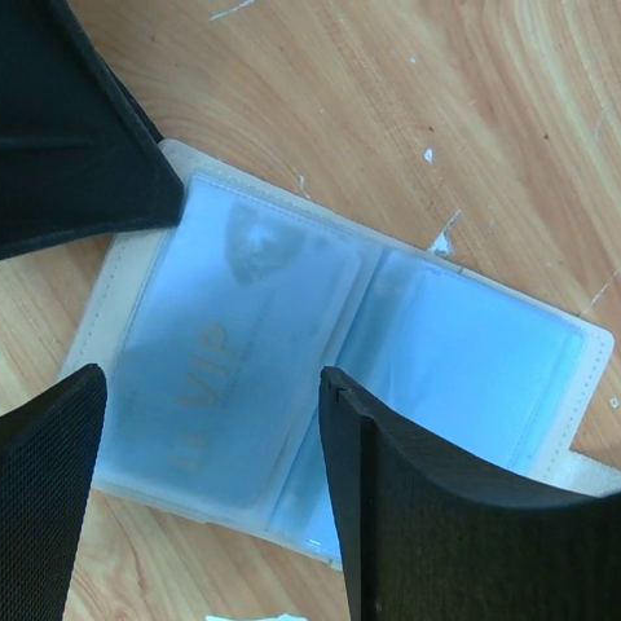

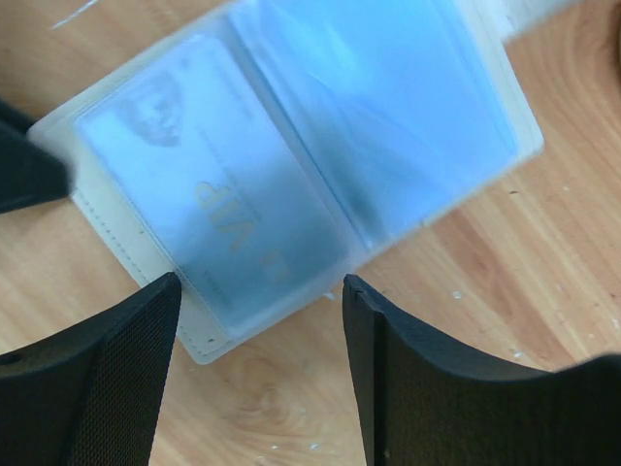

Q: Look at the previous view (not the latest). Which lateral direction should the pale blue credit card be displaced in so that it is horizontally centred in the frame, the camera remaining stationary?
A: right
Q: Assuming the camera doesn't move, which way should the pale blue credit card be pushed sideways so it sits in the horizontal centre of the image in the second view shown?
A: right
